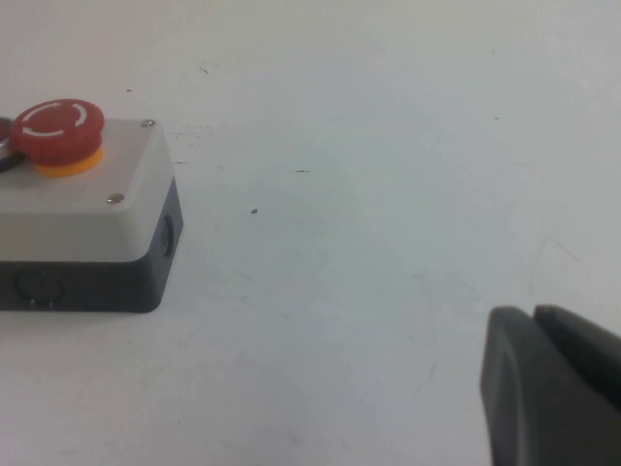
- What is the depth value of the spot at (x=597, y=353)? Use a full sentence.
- Looking through the camera, the spot at (x=597, y=353) is about 86 millimeters away.
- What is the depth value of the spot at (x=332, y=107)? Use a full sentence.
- Looking through the camera, the spot at (x=332, y=107) is about 420 millimeters away.
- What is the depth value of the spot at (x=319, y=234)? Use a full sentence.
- Looking through the camera, the spot at (x=319, y=234) is about 321 millimeters away.
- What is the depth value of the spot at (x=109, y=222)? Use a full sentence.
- Looking through the camera, the spot at (x=109, y=222) is about 244 millimeters away.
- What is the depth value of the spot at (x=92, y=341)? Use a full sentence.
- Looking through the camera, the spot at (x=92, y=341) is about 273 millimeters away.
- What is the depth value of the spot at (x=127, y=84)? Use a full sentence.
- Looking through the camera, the spot at (x=127, y=84) is about 453 millimeters away.
